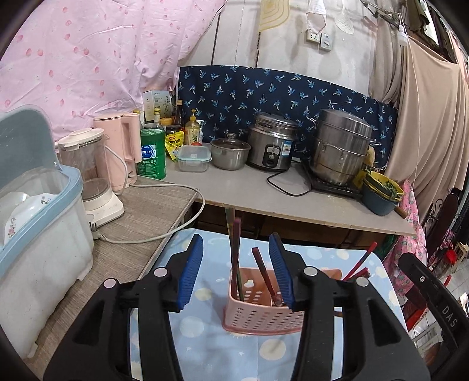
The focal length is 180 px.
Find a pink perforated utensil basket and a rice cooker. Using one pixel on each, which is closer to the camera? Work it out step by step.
Pink perforated utensil basket: at (253, 316), depth ≈ 22.0 cm
Rice cooker: at (272, 138), depth ≈ 77.1 cm
Comparison: 22.0 < 77.1
Closer: pink perforated utensil basket
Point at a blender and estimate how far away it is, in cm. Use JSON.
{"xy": [85, 159], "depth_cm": 31.7}
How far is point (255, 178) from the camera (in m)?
0.784
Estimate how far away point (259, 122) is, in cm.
78.6
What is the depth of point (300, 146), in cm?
105.4
